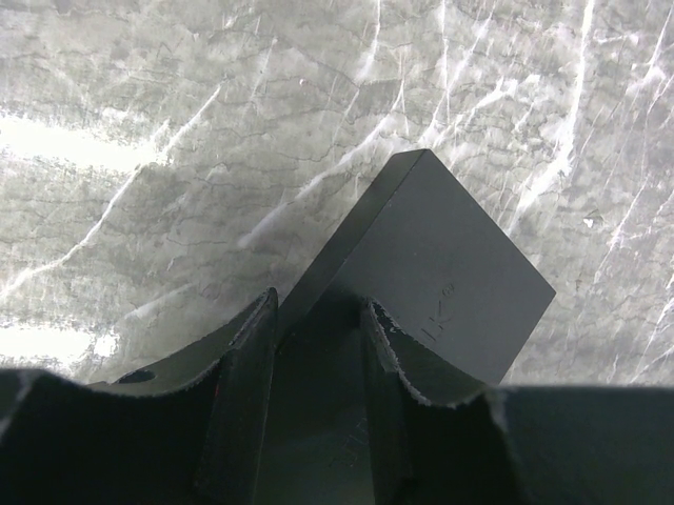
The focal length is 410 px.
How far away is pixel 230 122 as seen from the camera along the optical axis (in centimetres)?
14.9

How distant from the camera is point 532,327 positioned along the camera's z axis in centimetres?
18.7

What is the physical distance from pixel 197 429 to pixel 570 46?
0.244 m

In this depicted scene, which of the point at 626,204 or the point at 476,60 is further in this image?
the point at 626,204

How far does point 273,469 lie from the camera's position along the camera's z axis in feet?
0.477

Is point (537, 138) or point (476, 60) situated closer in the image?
point (476, 60)

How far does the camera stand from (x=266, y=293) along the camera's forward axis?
0.475ft

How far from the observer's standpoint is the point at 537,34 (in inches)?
7.88

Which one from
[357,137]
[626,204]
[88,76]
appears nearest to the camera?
[88,76]

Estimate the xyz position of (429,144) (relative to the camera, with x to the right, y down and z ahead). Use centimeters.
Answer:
(4.2, -4.9, 18.4)

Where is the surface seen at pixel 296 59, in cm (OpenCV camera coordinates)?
(-1.5, -7.4, 15.6)

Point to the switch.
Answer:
(442, 263)

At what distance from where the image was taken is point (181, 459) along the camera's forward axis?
0.195 feet

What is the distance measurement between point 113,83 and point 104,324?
8.1 centimetres

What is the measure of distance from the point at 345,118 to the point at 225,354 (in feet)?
0.370

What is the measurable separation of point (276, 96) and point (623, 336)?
0.257 meters

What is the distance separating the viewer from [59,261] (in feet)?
0.440

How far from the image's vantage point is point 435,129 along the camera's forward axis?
0.184 meters
